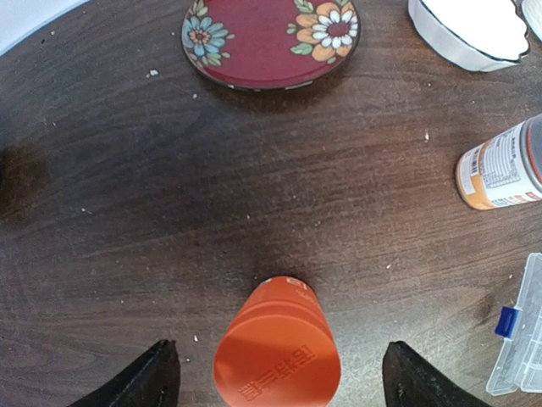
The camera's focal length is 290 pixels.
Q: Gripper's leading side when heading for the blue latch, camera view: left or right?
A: Right
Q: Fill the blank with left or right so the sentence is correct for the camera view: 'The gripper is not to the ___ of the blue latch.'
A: Right
